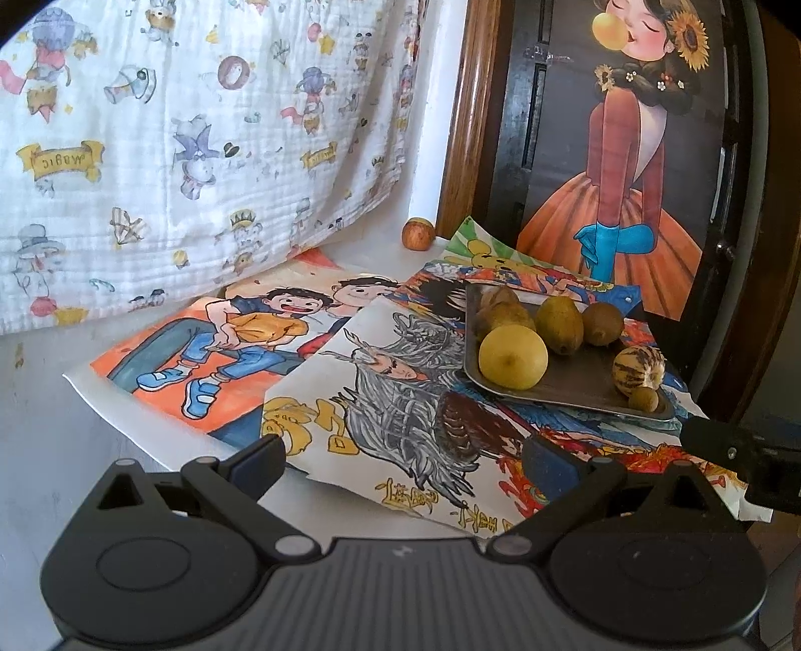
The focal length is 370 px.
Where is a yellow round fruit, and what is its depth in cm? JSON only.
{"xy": [513, 355], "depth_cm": 27.0}
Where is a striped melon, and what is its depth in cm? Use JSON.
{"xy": [641, 364], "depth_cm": 28.7}
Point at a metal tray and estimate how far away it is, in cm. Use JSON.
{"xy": [579, 380], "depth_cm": 33.1}
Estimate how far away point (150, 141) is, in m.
0.207
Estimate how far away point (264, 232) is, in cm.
36.8
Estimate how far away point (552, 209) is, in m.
0.926
